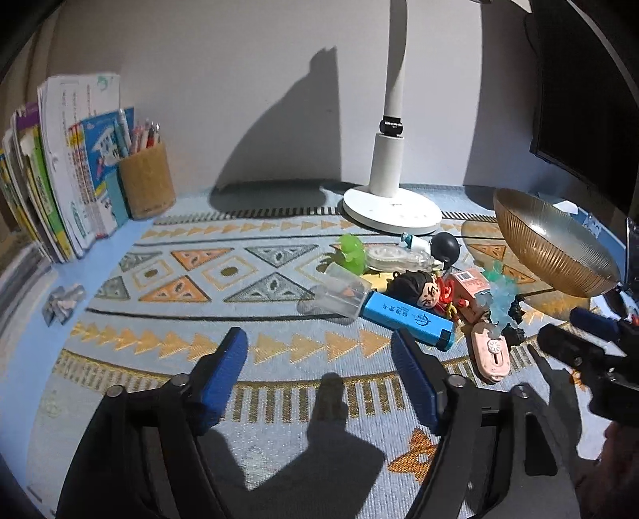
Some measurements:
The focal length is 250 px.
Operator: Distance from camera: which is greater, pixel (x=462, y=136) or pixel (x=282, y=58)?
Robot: Pixel (x=462, y=136)
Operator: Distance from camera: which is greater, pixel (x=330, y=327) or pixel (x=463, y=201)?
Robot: Pixel (x=463, y=201)
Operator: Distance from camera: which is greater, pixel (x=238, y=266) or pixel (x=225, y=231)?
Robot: Pixel (x=225, y=231)
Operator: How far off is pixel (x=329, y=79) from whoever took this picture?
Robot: 31.7 cm
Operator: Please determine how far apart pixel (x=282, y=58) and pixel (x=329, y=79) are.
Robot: 8.7 cm
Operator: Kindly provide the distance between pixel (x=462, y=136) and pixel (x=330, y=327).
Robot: 45.2 cm
